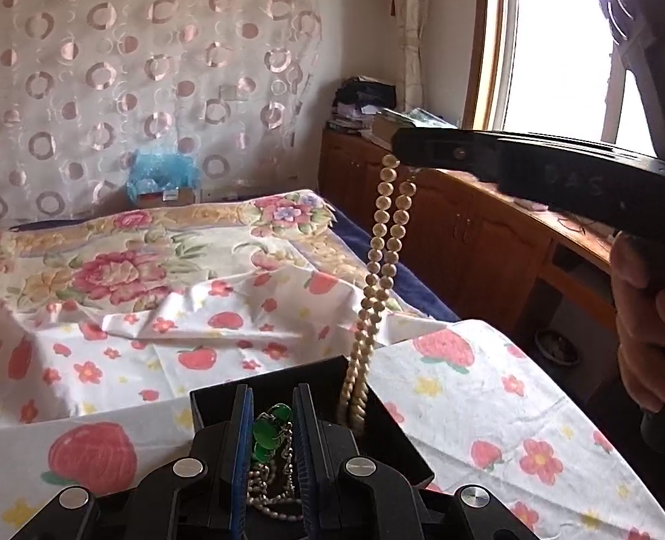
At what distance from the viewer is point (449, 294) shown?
63.44 inches

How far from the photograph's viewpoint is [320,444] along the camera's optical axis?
0.09 m

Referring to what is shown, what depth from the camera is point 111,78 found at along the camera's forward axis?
1417 millimetres

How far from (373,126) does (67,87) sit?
1580mm

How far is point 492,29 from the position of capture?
1560mm

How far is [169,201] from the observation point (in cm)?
164.9

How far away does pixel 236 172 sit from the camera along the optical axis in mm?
2017

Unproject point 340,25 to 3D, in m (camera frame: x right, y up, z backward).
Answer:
(0.107, 1.480, -1.909)

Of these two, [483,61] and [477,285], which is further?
[483,61]

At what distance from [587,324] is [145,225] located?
73.08 inches

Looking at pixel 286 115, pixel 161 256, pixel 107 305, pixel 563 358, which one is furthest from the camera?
pixel 286 115

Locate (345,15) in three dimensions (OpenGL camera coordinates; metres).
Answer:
(0.146, 1.553, -1.889)

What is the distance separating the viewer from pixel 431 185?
5.309 ft

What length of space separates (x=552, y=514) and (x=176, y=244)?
1136 mm

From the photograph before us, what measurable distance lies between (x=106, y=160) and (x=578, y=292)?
2.16m

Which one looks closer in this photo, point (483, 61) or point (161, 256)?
point (161, 256)

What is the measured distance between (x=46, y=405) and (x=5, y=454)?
304 mm

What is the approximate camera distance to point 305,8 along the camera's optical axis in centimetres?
174.0

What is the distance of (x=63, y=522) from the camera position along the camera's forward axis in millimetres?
45

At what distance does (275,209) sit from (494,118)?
136.9 cm

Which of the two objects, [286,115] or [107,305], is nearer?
[107,305]

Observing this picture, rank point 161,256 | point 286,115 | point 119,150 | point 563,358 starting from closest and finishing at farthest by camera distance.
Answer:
1. point 161,256
2. point 563,358
3. point 119,150
4. point 286,115

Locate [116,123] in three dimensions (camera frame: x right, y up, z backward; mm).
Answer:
(-1052, 775, -1551)
